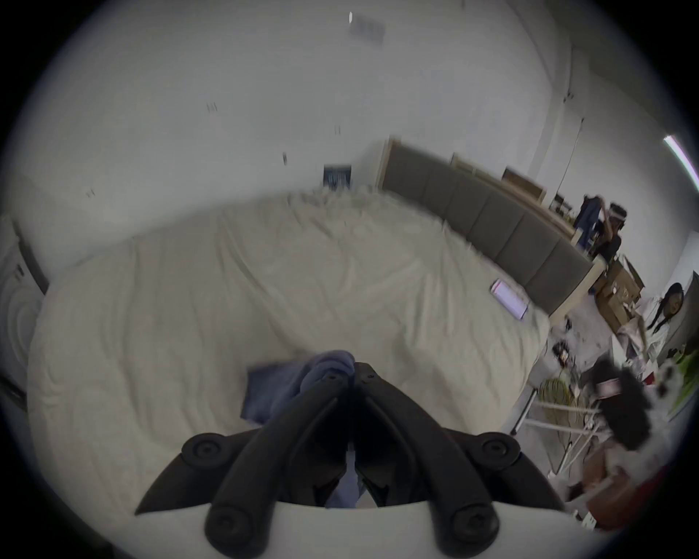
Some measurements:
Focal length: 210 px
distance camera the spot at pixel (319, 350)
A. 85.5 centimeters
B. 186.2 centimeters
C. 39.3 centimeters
C
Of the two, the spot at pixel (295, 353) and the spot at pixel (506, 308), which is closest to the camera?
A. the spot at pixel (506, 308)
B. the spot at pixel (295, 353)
B
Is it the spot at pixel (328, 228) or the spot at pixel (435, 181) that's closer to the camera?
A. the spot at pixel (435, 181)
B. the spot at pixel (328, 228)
B
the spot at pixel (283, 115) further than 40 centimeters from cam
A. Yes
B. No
A
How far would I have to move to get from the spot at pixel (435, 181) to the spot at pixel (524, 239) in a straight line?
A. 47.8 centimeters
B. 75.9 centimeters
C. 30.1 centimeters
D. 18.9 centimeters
A
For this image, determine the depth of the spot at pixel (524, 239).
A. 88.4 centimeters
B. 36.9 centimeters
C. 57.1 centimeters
C
